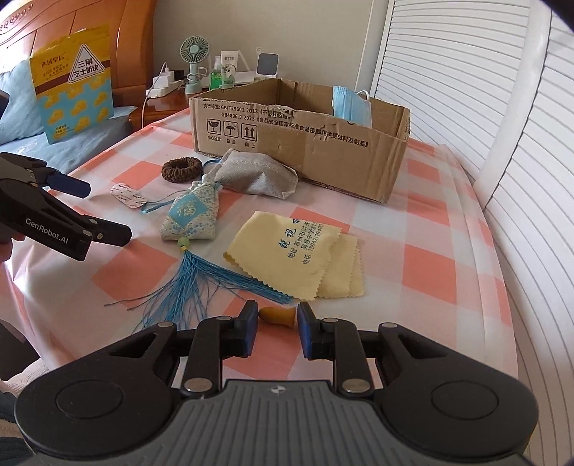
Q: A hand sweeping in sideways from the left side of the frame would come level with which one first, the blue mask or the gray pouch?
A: The gray pouch
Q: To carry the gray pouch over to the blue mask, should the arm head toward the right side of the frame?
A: Yes
